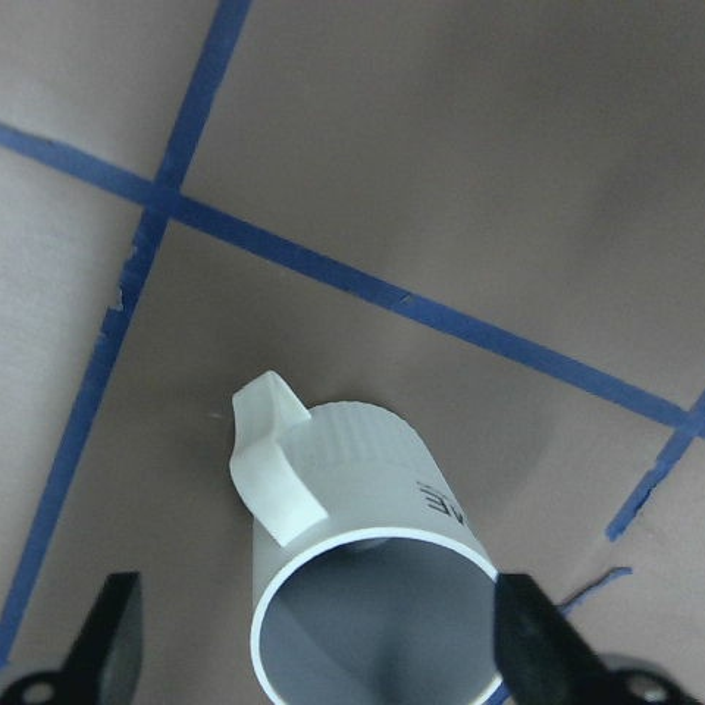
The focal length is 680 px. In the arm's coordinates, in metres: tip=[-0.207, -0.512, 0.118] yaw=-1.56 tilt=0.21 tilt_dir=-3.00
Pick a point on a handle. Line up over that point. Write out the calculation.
Handle: pixel (281, 503)
Spot straight below the gripper: (298, 500)
Error right in the image ~ -0.005 m
Error up in the image ~ -0.001 m
Image right, in the arm's axes = (cos(yaw), sin(yaw)) = (cos(-1.56), sin(-1.56)) = (0.011, -1.000)
Image up, in the arm's axes = (-sin(yaw), cos(yaw)) = (1.000, 0.011)
Move = error right * image right + error up * image up = -0.005 * (0.011, -1.000) + (-0.001) * (1.000, 0.011) = (-0.001, 0.005) m
New position = tip + move = (-0.207, -0.512) + (-0.001, 0.005) = (-0.208, -0.507) m
Length of the move = sqrt((-0.001)**2 + 0.005**2) = 0.005 m
Lined up to begin with (within 0.02 m)? 0.005 < 0.02, so yes
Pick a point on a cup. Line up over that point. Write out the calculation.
Cup: pixel (376, 576)
Spot straight below the gripper: (298, 500)
Error right in the image ~ 0.038 m
Error up in the image ~ -0.076 m
Image right, in the arm's axes = (cos(yaw), sin(yaw)) = (cos(-1.56), sin(-1.56)) = (0.011, -1.000)
Image up, in the arm's axes = (-sin(yaw), cos(yaw)) = (1.000, 0.011)
Move = error right * image right + error up * image up = 0.038 * (0.011, -1.000) + (-0.076) * (1.000, 0.011) = (-0.076, -0.039) m
New position = tip + move = (-0.207, -0.512) + (-0.076, -0.039) = (-0.283, -0.551) m
Length of the move = sqrt((-0.076)**2 + (-0.039)**2) = 0.085 m
Lined up to begin with (within 0.02 m)? 0.085 >= 0.02, so no
